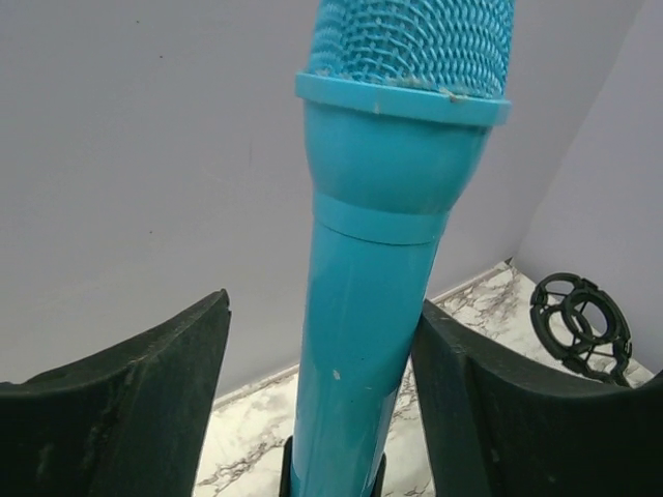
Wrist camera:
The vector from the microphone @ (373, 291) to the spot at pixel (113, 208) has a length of 26.6 cm.
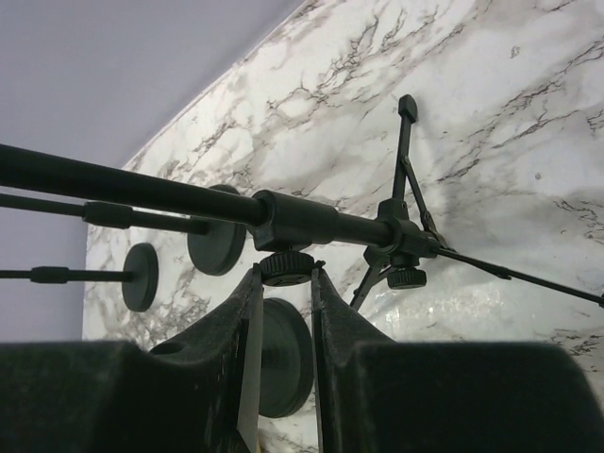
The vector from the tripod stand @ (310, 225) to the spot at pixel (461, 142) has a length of 15.9 cm.
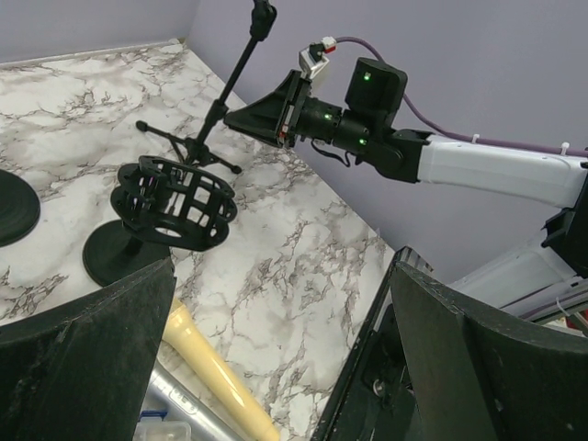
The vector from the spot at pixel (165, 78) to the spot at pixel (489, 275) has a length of 69.6 cm.
